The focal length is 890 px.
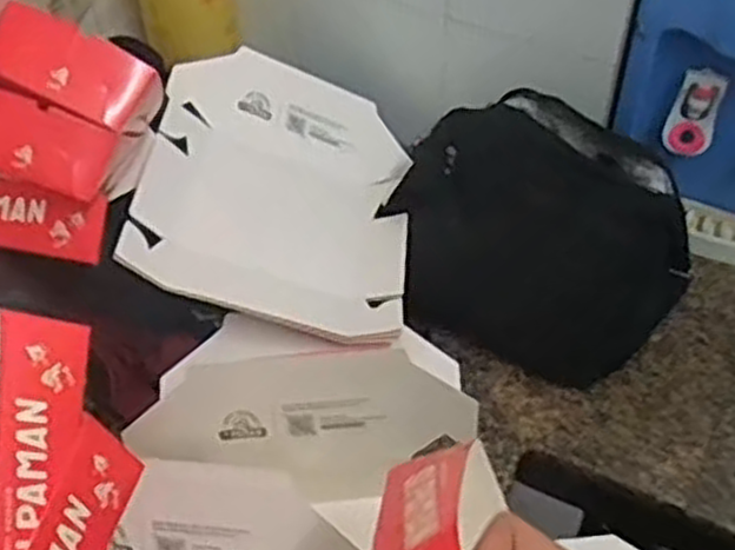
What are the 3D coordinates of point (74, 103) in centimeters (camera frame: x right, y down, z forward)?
(-22.8, -13.4, 73.0)

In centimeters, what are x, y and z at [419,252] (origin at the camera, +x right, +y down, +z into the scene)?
(5.6, -2.3, 93.8)

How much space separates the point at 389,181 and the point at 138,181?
276 millimetres

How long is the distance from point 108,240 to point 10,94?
15.7cm

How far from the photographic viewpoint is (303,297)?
89.9 cm

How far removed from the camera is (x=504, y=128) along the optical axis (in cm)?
92.8

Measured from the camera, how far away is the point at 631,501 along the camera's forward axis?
2.745ft

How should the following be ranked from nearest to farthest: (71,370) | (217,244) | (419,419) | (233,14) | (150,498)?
(71,370), (150,498), (419,419), (217,244), (233,14)

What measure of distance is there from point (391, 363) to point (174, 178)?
32.3cm

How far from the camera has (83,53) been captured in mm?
735

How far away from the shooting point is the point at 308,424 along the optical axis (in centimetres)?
75.0

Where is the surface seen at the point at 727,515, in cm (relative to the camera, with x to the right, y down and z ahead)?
(33.2, 22.2, 79.1)

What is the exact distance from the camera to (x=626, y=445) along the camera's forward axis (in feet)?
2.76

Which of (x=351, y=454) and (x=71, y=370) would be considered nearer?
(x=71, y=370)

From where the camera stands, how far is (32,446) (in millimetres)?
492

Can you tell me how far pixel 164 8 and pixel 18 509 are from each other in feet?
2.36

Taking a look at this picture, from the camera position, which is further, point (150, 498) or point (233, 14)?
point (233, 14)

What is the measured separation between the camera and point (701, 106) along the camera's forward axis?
0.91 metres

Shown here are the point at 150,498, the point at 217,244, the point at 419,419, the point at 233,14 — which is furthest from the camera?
the point at 233,14

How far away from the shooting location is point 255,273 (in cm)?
90.2

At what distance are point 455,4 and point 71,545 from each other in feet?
2.39

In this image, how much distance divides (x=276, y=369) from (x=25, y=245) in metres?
0.25
